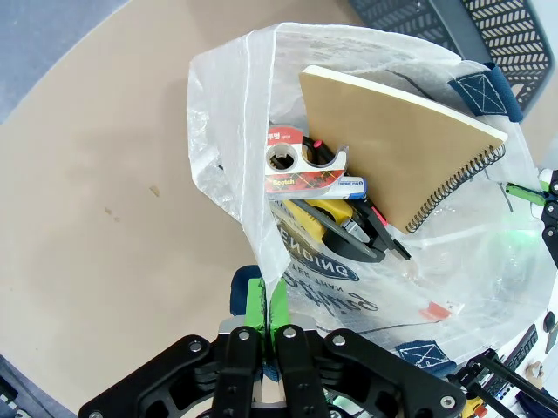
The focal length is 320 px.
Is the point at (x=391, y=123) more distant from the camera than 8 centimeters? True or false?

true

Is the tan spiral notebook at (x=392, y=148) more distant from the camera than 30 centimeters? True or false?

false

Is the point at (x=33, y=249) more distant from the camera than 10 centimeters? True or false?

true

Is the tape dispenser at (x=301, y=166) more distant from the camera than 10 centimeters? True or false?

true

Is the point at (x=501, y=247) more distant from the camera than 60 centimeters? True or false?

false

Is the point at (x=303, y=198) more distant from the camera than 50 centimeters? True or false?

false

